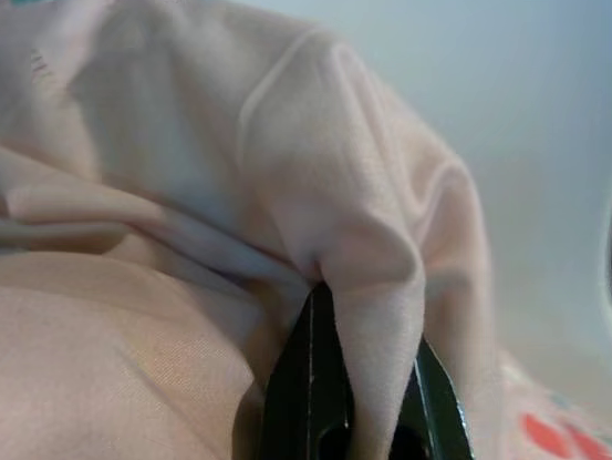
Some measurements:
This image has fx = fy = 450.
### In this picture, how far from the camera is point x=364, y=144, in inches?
3.1 inches

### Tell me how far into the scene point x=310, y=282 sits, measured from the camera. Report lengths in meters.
0.093 meters

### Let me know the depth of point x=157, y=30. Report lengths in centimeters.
11.5 centimeters

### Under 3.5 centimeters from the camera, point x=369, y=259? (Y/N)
N

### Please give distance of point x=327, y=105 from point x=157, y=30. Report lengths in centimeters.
5.9 centimeters

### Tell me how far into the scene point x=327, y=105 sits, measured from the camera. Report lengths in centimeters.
8.3 centimeters

